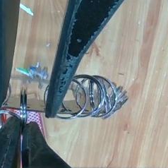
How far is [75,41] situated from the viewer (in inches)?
3.92

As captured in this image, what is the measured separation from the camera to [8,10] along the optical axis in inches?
3.97

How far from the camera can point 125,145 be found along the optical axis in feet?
1.35

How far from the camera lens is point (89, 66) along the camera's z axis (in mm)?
375

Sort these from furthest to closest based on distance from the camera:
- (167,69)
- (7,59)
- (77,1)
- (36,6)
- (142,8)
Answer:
(167,69) → (142,8) → (36,6) → (7,59) → (77,1)

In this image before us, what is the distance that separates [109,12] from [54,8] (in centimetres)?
27.0

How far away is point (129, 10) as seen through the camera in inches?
14.52

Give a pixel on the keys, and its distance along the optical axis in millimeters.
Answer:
(33, 71), 360 millimeters

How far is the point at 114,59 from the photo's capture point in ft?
1.25

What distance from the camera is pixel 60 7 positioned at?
13.78 inches

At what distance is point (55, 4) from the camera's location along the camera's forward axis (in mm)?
348

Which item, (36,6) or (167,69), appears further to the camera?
(167,69)

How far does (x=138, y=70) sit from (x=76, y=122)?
10.0 cm

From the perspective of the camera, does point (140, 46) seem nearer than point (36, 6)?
No

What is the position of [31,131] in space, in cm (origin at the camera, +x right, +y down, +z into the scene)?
(-2.2, 1.9, 12.4)

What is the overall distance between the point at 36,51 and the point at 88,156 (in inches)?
6.09

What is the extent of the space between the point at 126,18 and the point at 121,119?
0.13 metres

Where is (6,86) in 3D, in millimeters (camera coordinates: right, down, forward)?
(-32, 1, 122)
